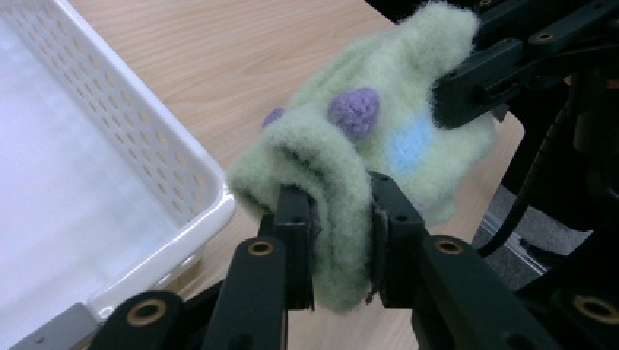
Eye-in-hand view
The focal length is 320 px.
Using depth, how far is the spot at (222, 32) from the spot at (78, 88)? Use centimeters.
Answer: 16.3 cm
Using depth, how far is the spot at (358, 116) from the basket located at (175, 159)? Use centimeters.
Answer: 10.3 cm
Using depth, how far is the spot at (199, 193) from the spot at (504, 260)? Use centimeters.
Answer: 109.9 cm
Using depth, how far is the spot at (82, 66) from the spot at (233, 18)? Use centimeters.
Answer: 20.5 cm
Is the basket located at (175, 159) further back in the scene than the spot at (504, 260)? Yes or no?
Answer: no
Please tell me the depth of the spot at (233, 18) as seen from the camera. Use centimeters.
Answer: 34.5 cm
